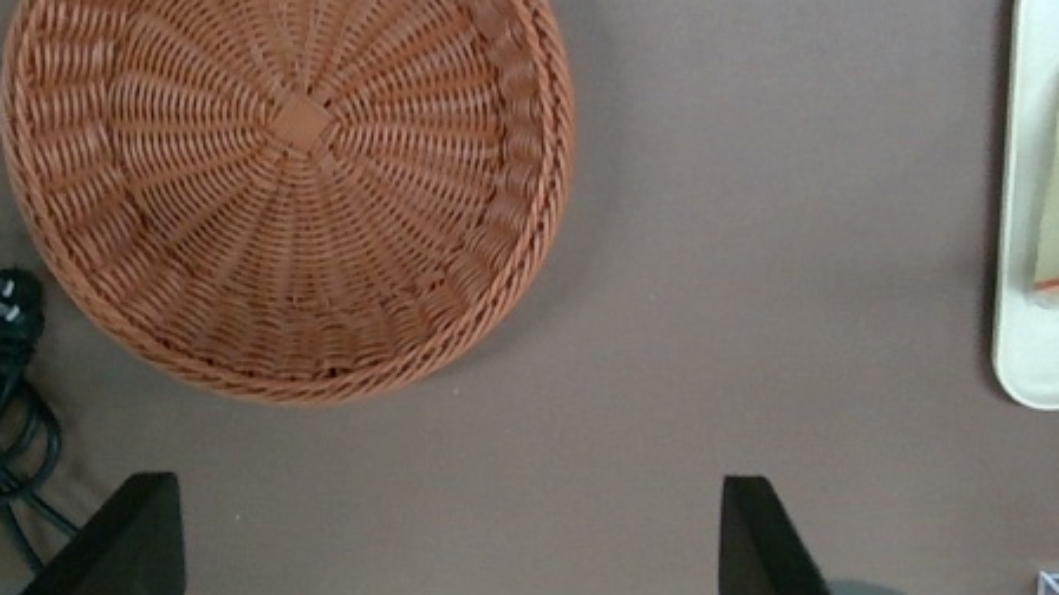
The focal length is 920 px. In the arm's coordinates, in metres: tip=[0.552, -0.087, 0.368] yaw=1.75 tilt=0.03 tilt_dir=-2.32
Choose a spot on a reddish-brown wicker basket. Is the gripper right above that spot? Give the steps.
Reddish-brown wicker basket: at (289, 112)
Spot straight below the gripper: (510, 204)
Gap right in the picture ≈ -0.122 m
Gap up in the picture ≈ 0.050 m
Picture right, in the arm's axes = (cos(yaw), sin(yaw)) = (cos(1.75), sin(1.75)) = (-0.178, 0.984)
Picture up, in the arm's axes = (-sin(yaw), cos(yaw)) = (-0.984, -0.178)
Move = gap right · picture right + gap up · picture up = -0.122 · (-0.178, 0.984) + 0.050 · (-0.984, -0.178) = (-0.027, -0.129) m
New position = tip + move = (0.552, -0.087) + (-0.027, -0.129) = (0.525, -0.216) m
Length of the move = √((-0.027)² + (-0.129)²) = 0.132 m
Lined up (within 0.02 m)? 0.132 ≥ 0.02, so no
